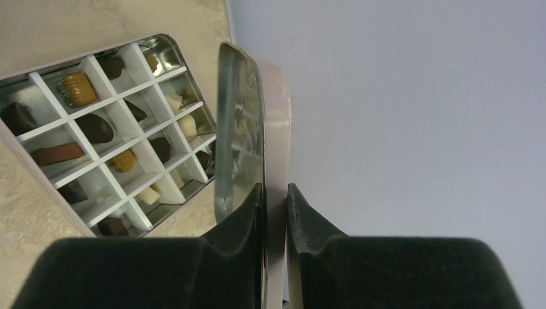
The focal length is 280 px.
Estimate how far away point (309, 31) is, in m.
0.412
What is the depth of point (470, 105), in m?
0.303
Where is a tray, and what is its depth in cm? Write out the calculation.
Position in the image: (143, 87)
Opposite edges: (80, 57), (156, 225)
Span in pixels = √((156 - 80)² + (225 - 57)²) = 184 px
Physical span ≈ 18.3 cm
Distance from the camera = focal length × physical span / span in pixels = 280 × 18.3 / 184 = 27.8 cm
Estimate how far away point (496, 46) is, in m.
0.278
